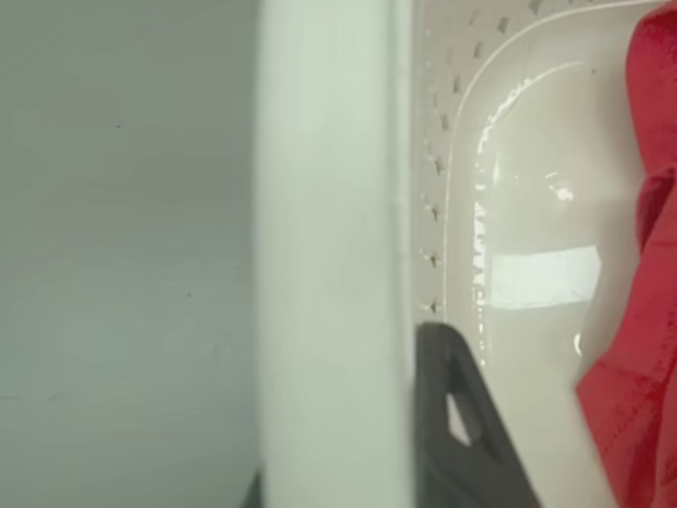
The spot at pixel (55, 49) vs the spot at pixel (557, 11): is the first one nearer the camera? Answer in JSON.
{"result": false}

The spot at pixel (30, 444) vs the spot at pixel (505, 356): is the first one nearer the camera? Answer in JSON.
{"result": false}

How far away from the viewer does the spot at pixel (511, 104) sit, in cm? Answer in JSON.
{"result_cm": 21.5}

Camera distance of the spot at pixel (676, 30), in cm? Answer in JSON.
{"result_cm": 18.8}

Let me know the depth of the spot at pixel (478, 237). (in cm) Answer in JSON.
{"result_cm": 21.2}

